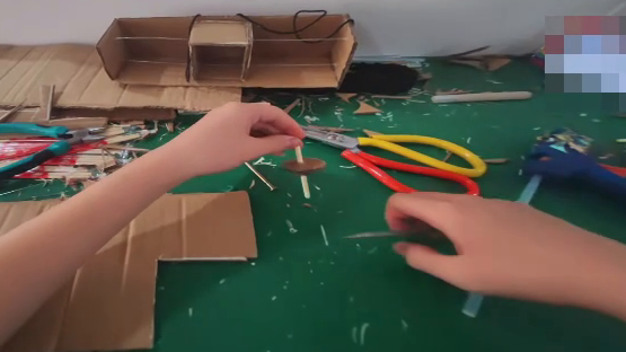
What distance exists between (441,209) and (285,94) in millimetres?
288

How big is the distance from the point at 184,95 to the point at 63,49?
10.36 inches

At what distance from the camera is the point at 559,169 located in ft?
1.374

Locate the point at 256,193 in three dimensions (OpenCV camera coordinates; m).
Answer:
(-0.056, 0.024, 0.362)

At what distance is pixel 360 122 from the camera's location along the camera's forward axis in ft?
1.547

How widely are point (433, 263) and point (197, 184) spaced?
21.4cm

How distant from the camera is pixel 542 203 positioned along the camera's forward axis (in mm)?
399

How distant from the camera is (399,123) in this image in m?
0.478

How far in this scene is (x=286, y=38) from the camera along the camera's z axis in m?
0.435

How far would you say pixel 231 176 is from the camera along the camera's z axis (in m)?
0.376

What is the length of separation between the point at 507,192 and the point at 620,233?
85 mm

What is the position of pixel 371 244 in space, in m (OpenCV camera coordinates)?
(0.042, 0.072, 0.344)

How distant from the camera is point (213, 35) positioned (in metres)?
0.379

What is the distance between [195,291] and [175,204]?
0.314 feet

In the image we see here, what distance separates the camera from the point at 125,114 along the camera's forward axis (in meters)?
0.406

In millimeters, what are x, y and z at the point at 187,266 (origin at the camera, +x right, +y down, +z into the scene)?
(-101, 97, 294)

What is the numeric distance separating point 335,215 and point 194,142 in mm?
162

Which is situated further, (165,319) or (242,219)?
(242,219)

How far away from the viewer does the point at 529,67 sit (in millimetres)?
622
